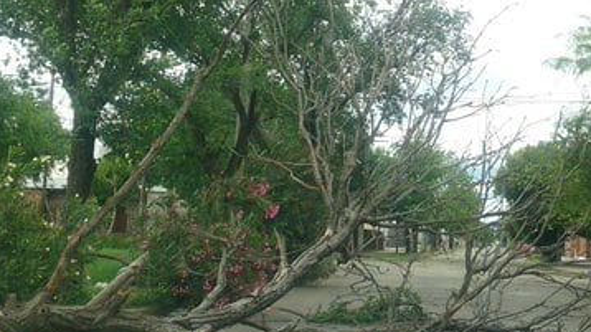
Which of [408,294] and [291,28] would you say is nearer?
[408,294]

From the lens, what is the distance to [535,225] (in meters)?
10.2

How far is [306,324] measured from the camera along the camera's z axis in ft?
36.7

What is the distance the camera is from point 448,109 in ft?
32.0

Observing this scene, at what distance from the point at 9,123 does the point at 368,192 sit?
1967 centimetres

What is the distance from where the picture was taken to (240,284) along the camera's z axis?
508 inches

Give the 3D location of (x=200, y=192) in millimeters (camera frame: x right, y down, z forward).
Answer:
(-1697, 472, 15380)

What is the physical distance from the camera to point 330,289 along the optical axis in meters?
21.4

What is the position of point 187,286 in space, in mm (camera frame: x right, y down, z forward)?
(-1738, 1936, 13840)

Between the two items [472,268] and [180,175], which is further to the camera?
[180,175]

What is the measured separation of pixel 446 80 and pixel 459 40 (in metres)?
2.29

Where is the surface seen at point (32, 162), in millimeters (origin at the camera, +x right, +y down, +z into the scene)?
(-2957, -37, 9656)

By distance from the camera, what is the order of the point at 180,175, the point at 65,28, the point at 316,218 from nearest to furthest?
1. the point at 65,28
2. the point at 316,218
3. the point at 180,175

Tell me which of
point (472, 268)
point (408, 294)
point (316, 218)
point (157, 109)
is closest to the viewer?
point (472, 268)

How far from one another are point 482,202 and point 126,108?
7.90 m

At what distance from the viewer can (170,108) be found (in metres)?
16.6

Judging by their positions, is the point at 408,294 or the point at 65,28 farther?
the point at 65,28

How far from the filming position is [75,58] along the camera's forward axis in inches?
534

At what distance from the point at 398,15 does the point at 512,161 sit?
152 inches

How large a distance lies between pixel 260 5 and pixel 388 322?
5.50m

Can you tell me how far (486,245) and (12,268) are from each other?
203 inches

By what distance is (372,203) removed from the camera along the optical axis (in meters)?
8.97

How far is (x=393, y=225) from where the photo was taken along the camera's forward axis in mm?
10062
